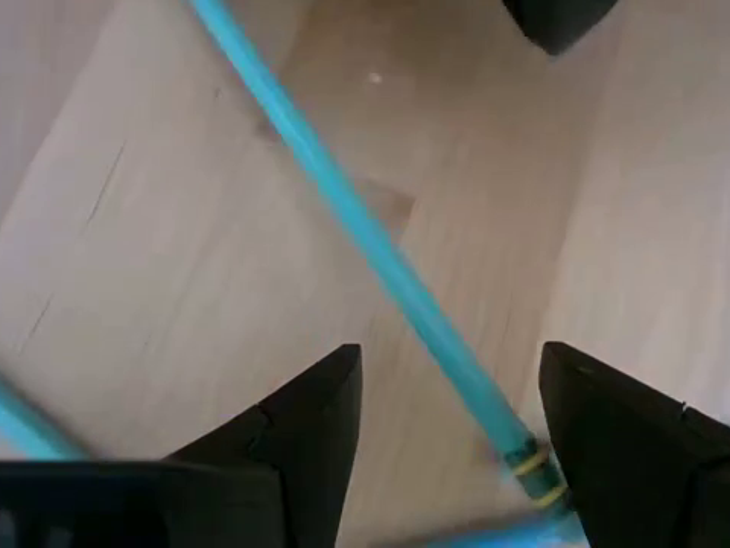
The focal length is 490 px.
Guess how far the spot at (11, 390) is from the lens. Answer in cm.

11.9 cm

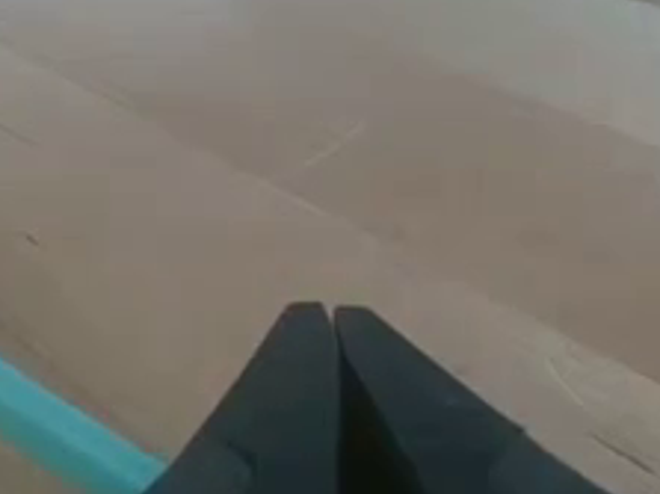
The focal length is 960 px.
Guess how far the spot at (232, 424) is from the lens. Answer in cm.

7.0 cm

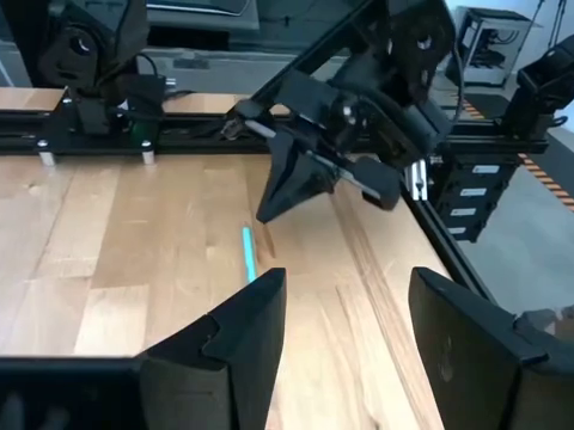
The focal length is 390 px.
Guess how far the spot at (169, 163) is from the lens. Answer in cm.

48.4 cm

